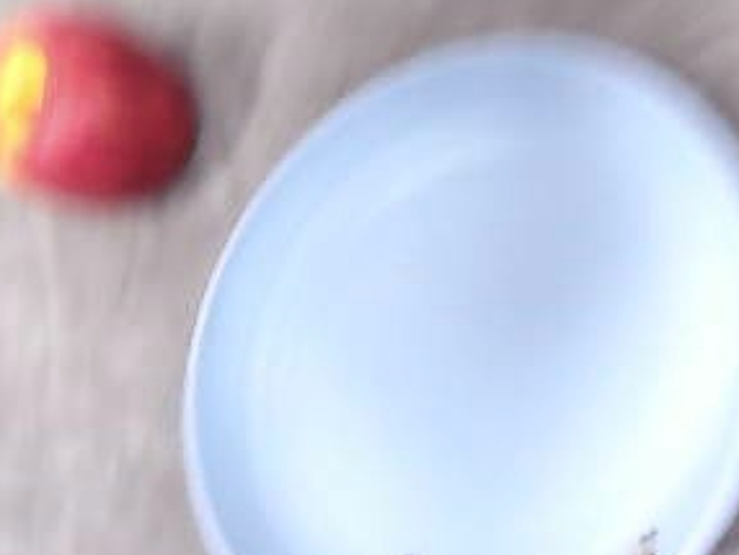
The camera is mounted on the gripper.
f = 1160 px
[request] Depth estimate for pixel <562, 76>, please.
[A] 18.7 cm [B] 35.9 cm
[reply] [B] 35.9 cm
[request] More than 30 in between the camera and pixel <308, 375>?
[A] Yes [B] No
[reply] [B] No
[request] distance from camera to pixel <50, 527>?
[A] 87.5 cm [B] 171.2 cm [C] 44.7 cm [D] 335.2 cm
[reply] [C] 44.7 cm
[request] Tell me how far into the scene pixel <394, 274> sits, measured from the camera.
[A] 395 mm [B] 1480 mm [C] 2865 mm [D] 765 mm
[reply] [A] 395 mm
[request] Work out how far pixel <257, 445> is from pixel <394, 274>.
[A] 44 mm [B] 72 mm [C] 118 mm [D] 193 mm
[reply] [B] 72 mm
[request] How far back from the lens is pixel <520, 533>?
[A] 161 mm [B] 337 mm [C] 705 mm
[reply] [B] 337 mm
